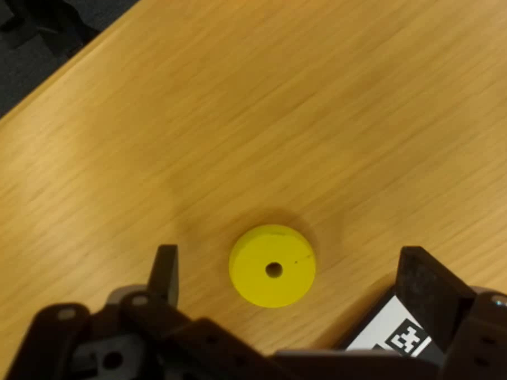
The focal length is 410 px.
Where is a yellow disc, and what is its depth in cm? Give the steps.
Location: (255, 281)
Edges: (228, 266), (316, 266)
Size in pixels = 316 − 228 = 88 px
Actual size ≈ 3.7 cm
Depth = focal length × actual size ÷ size in pixels = 410 × 3.7 ÷ 88 = 17.2 cm
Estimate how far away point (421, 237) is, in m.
0.178
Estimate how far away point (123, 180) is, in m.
0.169
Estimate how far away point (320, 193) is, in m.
0.171
